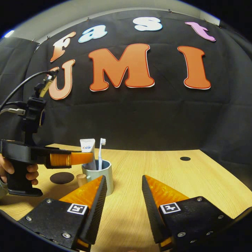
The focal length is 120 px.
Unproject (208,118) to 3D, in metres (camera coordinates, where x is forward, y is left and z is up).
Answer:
(0.478, -0.439, 0.047)

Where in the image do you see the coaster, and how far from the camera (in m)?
(61,177), 0.322 m

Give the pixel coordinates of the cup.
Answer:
(98, 175)

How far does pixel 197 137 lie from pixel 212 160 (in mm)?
183

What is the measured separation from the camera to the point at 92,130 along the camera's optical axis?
2.257ft

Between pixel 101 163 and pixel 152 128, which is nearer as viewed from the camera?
pixel 101 163

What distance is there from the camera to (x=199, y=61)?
1.296 feet

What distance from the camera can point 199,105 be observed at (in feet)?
1.56

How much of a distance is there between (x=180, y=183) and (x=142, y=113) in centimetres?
41.5

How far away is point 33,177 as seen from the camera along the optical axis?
0.15m

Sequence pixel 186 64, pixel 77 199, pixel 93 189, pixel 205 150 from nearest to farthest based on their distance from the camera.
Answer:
pixel 77 199
pixel 93 189
pixel 186 64
pixel 205 150

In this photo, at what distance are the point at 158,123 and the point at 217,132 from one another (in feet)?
1.19

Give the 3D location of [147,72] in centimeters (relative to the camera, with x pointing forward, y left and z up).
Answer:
(50.0, -10.9, 30.3)

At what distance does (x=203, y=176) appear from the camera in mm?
283

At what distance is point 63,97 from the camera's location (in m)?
0.67

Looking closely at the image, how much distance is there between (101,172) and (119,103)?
44.5 cm

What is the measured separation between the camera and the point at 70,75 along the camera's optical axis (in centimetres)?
61.1

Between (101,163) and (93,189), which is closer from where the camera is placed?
(93,189)

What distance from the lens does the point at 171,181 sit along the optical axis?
0.30 m
